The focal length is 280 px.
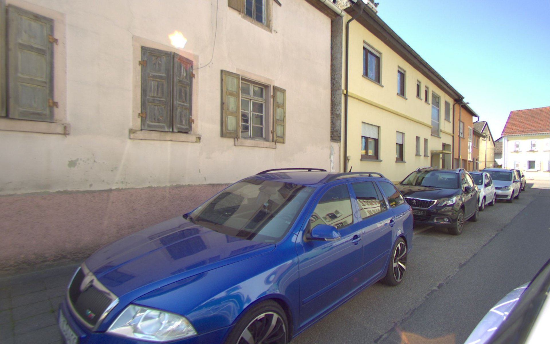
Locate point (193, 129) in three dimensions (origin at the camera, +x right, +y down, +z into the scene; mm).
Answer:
(-1519, -737, 5562)

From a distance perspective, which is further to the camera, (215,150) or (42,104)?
(215,150)

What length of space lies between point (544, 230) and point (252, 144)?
7.70m

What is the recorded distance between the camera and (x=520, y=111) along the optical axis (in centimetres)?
4978

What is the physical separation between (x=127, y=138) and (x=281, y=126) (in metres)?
3.81

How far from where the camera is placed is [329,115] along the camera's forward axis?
9.11m

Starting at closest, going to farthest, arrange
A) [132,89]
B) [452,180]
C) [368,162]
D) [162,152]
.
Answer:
1. [132,89]
2. [162,152]
3. [452,180]
4. [368,162]

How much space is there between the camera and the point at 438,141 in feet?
59.8

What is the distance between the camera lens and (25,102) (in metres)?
3.70

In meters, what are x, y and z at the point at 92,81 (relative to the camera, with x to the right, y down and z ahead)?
(-2.72, -1.28, 4.33)

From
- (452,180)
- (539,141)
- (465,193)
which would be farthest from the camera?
(539,141)

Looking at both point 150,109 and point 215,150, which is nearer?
point 150,109

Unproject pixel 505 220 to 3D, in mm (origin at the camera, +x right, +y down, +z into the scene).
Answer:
(6985, 1489, 8498)

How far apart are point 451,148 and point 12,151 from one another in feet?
80.0

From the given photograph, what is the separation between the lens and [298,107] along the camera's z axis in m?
7.99

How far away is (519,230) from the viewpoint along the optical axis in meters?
7.12

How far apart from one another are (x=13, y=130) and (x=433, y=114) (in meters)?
19.1

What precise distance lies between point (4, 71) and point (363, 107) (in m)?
9.92

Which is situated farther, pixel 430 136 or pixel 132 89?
pixel 430 136

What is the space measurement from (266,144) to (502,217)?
794cm

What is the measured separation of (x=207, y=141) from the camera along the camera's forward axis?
5.84 m

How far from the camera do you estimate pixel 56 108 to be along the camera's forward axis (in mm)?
4004

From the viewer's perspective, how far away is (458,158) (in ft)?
77.5
